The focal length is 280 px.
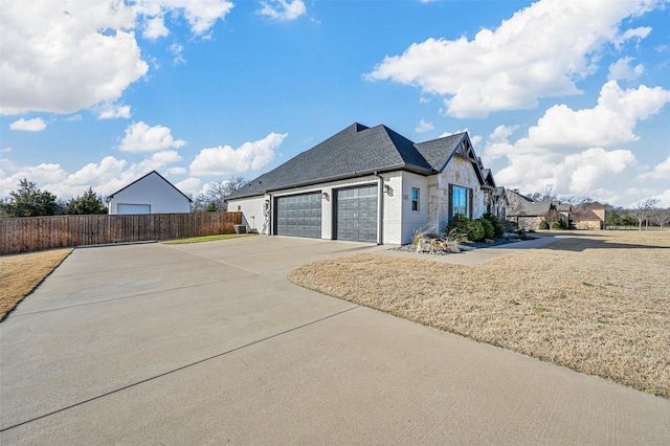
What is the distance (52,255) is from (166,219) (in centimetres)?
889

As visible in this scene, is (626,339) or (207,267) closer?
(626,339)

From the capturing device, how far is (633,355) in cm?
294

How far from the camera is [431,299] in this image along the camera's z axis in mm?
4840

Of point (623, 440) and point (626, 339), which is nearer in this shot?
point (623, 440)

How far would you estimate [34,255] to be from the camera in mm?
12469

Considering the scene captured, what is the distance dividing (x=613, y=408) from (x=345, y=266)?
5634 millimetres

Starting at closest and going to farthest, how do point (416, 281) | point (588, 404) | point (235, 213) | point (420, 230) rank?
point (588, 404), point (416, 281), point (420, 230), point (235, 213)

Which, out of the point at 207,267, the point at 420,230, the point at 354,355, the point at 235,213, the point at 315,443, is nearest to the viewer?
the point at 315,443

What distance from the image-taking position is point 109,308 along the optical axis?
4.88 m

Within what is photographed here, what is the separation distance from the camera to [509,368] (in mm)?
2848

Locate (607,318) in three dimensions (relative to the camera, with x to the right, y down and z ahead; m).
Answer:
(3.82, 1.34, 3.93)

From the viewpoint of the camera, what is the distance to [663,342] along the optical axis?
10.5 feet

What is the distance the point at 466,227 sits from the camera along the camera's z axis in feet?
43.8

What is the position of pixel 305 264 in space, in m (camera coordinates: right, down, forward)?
(-0.89, 1.23, 8.32)

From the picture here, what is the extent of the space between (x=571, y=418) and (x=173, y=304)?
18.2 ft

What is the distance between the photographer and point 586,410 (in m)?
2.20

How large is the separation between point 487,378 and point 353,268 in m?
4.69

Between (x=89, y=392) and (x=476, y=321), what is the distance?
442cm

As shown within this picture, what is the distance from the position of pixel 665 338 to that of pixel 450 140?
43.4ft

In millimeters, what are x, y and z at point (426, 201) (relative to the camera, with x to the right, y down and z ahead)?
(4557, -1068, 13945)

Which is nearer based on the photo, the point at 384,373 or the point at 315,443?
the point at 315,443

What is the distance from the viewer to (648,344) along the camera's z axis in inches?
124
